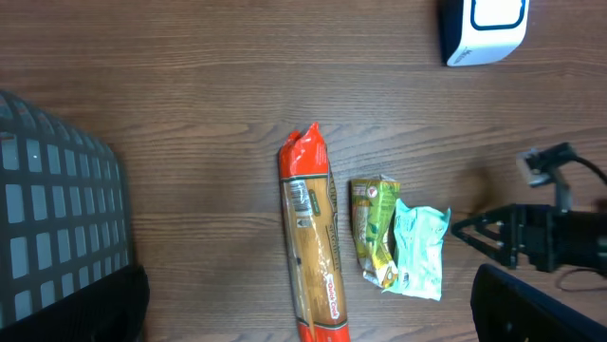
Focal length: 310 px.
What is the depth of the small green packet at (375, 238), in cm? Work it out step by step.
True size ≈ 13.1 cm
Edges: (375, 179), (375, 284)
Size in the image = 284 - 179 = 105 px
Distance = focal length · true size / size in the image = 310 · 13.1 / 105 = 38.7 cm
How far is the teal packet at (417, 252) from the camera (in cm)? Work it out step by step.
True size ≈ 11.8 cm
Edges: (412, 296), (424, 207)
Size in the image = √((424 - 412)² + (296 - 207)²) = 90 px
Distance = focal length · true size / size in the image = 310 · 11.8 / 90 = 40.6 cm
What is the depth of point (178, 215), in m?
0.416
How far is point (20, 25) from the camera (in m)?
0.419
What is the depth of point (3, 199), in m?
0.190
